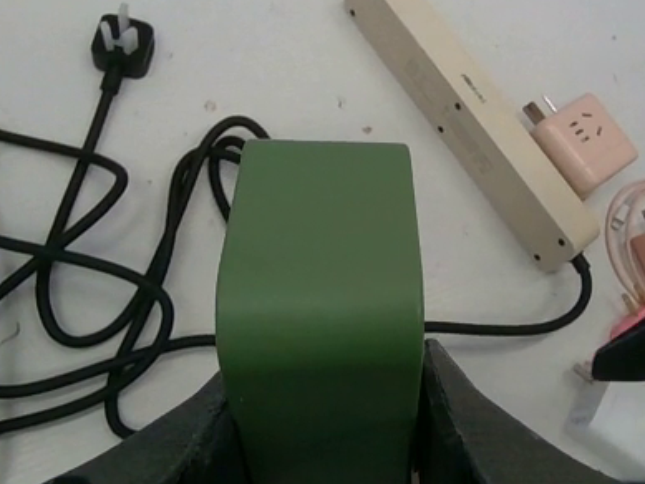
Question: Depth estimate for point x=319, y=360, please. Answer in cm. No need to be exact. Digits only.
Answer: 10

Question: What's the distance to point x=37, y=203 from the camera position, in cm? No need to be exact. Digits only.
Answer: 40

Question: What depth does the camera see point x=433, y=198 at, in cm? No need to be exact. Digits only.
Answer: 45

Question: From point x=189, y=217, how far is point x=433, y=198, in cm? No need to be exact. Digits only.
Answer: 16

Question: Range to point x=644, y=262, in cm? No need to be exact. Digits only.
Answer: 45

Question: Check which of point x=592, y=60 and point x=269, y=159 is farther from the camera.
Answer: point x=592, y=60

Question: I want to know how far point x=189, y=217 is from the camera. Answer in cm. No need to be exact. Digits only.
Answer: 41

